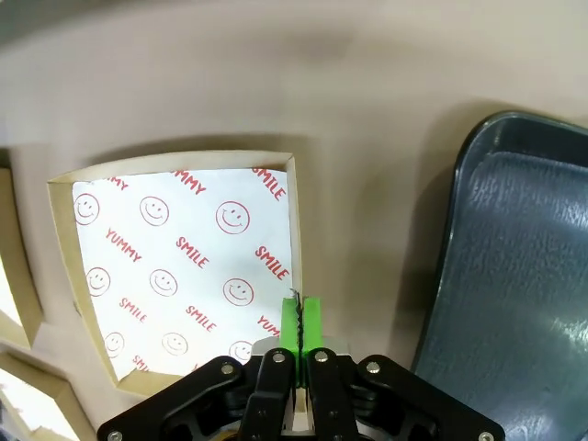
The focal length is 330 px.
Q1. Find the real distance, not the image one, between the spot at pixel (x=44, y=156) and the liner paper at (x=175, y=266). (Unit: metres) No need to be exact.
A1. 0.11 metres

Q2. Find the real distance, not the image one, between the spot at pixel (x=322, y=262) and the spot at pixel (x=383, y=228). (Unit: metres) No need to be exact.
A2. 0.04 metres

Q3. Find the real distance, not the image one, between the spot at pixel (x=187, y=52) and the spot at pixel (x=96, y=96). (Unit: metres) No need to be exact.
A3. 0.06 metres

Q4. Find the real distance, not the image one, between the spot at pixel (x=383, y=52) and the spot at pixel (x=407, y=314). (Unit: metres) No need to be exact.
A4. 0.14 metres

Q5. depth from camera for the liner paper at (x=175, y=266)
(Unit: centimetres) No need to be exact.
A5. 17 centimetres

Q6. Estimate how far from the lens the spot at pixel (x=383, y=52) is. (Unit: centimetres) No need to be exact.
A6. 13 centimetres

